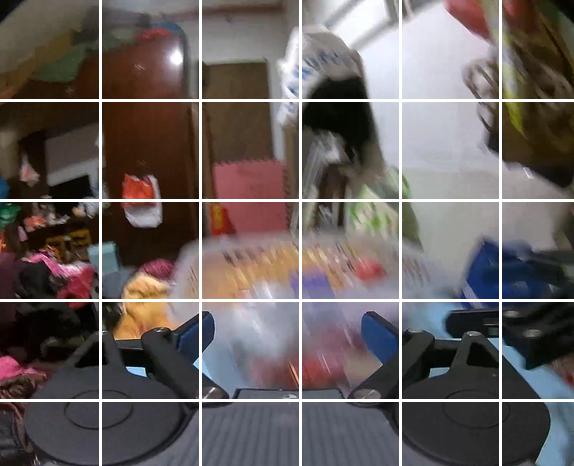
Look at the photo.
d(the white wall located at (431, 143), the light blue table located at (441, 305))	73 cm.
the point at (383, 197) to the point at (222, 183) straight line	192 cm.
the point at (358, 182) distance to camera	147 cm.
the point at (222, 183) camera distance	262 cm.
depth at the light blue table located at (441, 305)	43 cm.
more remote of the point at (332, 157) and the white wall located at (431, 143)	The point at (332, 157).
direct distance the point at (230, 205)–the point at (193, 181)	49 cm.
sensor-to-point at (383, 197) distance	109 cm.
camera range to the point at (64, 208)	206 cm.
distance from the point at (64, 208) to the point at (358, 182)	283 cm.
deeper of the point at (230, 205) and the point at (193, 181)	The point at (230, 205).
